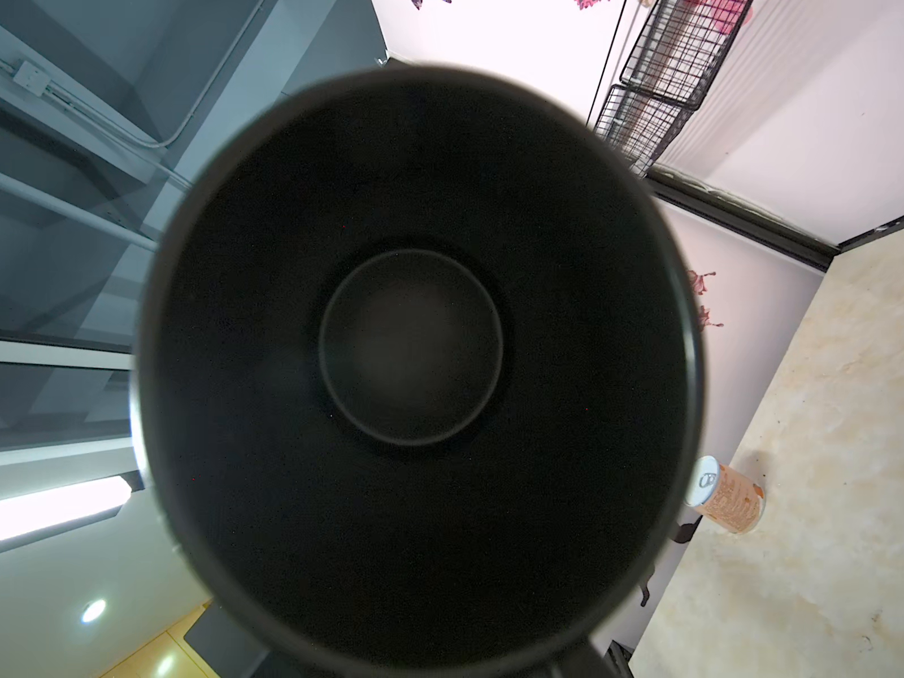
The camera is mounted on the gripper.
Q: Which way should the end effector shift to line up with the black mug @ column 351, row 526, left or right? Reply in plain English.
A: Easy: left.
